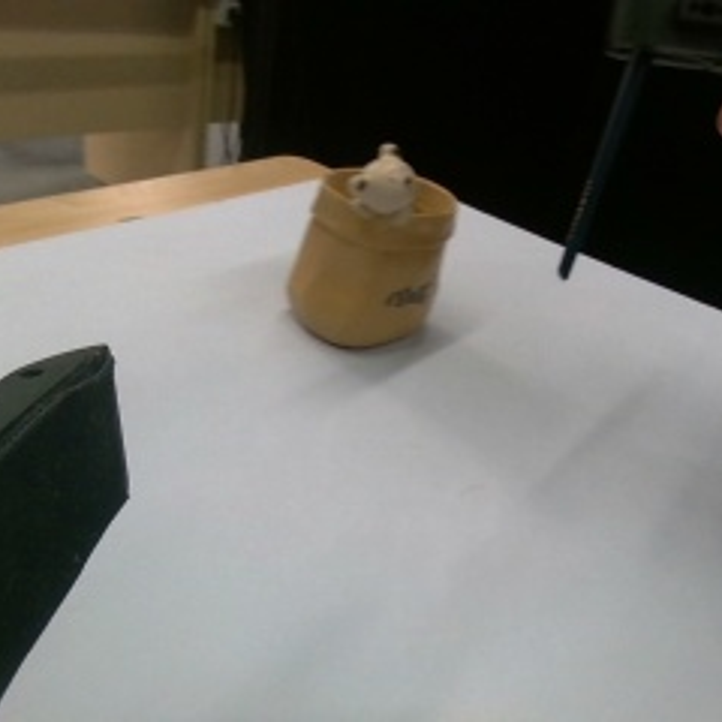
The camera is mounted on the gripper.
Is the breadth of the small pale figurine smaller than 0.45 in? no
